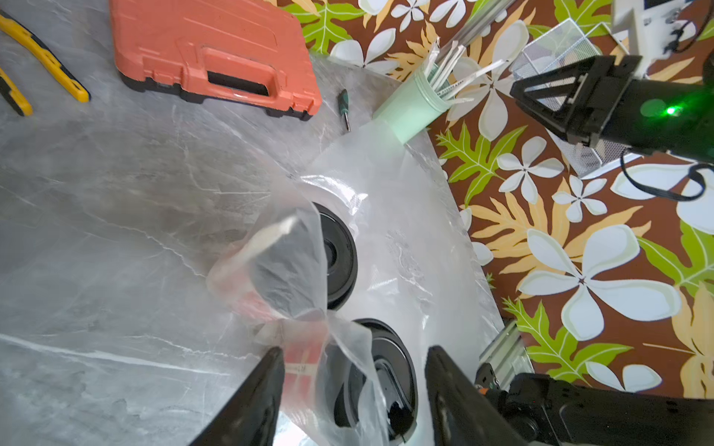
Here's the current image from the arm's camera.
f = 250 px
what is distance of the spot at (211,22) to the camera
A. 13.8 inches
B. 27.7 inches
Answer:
A. 13.8 inches
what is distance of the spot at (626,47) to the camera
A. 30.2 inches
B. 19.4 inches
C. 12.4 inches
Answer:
B. 19.4 inches
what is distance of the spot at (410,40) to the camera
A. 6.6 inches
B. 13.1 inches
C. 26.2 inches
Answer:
C. 26.2 inches
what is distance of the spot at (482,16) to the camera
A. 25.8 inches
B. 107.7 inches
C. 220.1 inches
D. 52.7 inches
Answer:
A. 25.8 inches
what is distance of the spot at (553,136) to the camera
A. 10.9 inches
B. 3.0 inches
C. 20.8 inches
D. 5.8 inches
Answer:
C. 20.8 inches
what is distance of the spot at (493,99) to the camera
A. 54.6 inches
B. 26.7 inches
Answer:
B. 26.7 inches
